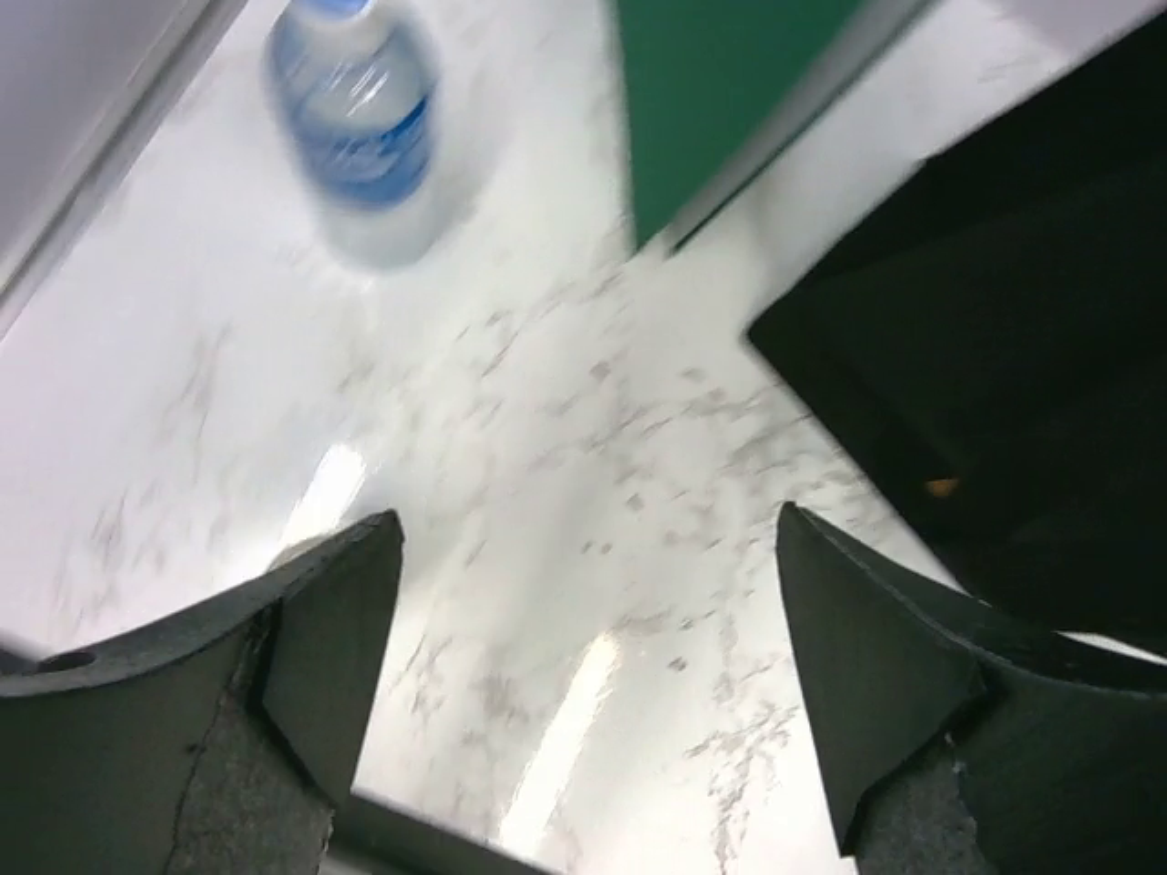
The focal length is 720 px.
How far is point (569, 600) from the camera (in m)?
0.432
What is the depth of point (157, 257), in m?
0.395
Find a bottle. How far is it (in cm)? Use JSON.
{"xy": [351, 73], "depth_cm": 25.5}
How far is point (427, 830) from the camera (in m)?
0.403
